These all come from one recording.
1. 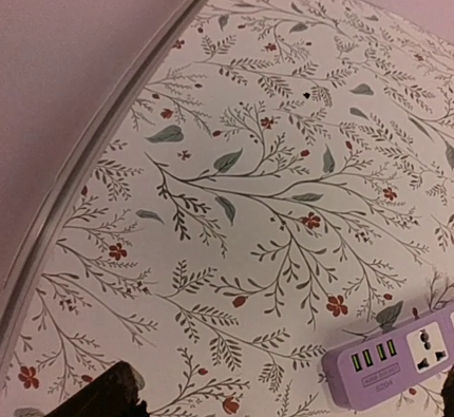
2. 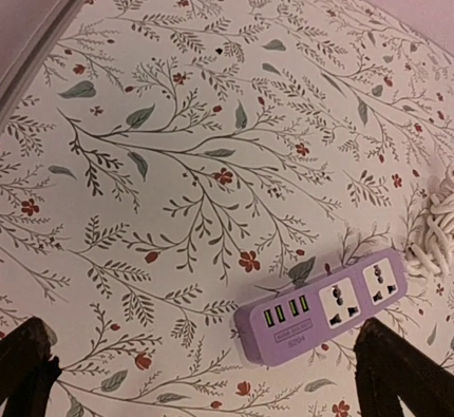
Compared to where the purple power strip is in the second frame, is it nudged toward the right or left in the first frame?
right
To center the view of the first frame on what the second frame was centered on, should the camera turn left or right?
right
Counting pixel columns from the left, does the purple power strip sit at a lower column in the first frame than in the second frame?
no
